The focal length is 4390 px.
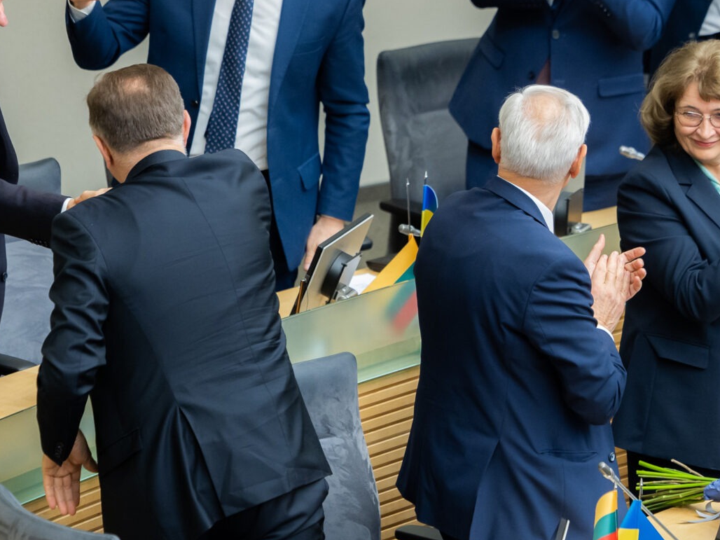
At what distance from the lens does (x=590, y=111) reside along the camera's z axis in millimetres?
13270

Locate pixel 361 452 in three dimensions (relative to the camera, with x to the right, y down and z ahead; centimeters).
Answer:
(0, 43, 1026)

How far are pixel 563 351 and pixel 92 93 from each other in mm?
1137

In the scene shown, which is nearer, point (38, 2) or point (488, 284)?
point (488, 284)

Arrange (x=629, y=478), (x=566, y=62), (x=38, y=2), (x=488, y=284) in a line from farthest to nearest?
(x=38, y=2) → (x=566, y=62) → (x=629, y=478) → (x=488, y=284)

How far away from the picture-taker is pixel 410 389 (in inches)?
447

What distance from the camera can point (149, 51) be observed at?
12136 millimetres

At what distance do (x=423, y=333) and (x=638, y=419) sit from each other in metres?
1.24

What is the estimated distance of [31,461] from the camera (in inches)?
386

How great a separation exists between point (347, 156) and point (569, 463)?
3.08m

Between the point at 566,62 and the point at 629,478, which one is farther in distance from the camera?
the point at 566,62

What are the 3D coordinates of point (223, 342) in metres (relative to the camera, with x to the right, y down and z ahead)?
(-0.28, 0.15, 9.00)

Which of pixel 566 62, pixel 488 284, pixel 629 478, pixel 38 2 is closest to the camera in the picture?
pixel 488 284

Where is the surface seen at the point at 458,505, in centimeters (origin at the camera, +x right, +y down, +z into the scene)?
(21, 49, 923)

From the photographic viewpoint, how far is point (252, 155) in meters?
11.9

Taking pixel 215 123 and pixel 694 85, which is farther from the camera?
pixel 215 123

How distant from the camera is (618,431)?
10.5 m

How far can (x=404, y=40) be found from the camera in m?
19.2

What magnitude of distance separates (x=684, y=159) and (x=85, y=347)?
202 centimetres

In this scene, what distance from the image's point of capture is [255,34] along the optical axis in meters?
11.8

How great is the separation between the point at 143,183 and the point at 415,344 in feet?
8.55

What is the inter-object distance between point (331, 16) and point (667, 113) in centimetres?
195

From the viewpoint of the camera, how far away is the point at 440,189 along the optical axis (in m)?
15.3
